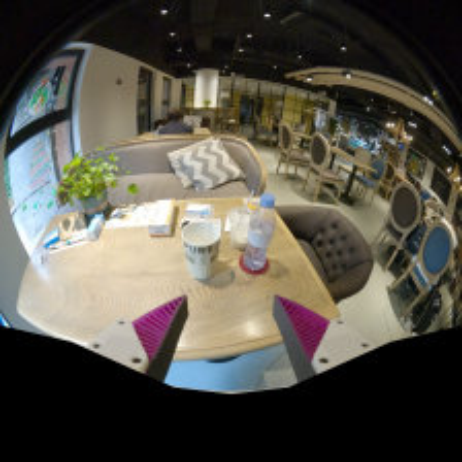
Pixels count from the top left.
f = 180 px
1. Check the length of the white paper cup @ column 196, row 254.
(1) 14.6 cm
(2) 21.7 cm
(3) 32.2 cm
1
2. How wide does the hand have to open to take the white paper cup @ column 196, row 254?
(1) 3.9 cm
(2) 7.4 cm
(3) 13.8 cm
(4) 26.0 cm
2
